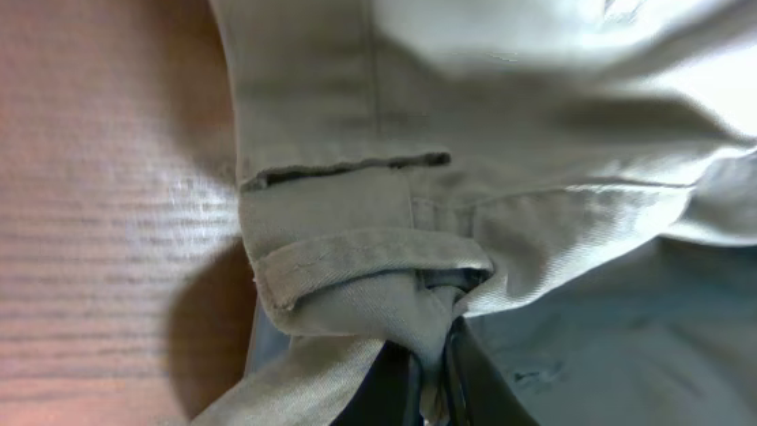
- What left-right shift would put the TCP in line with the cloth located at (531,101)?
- right by 3.0 cm
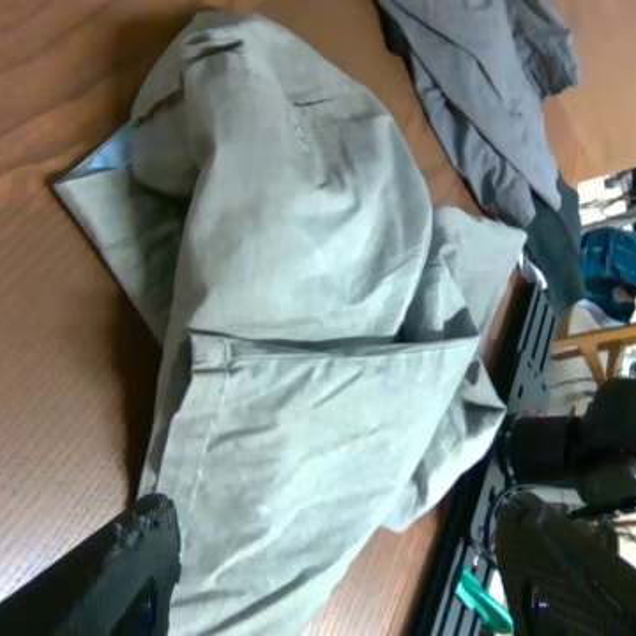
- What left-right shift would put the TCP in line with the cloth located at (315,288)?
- left by 1.4 cm
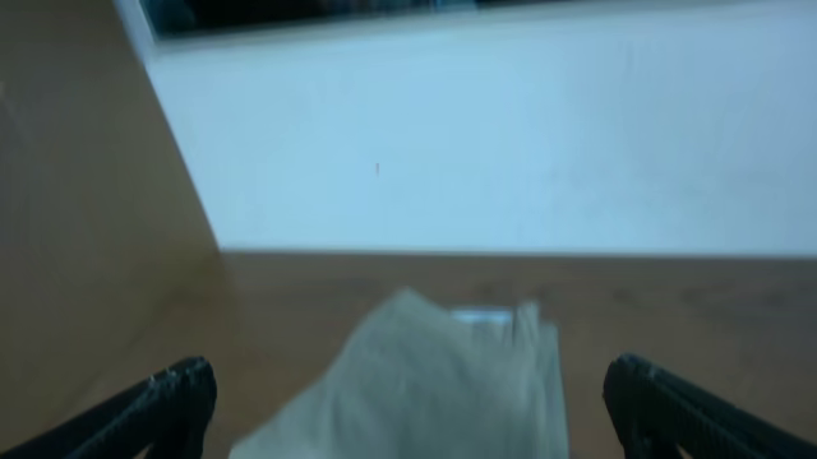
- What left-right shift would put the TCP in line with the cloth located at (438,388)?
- right by 2.9 cm
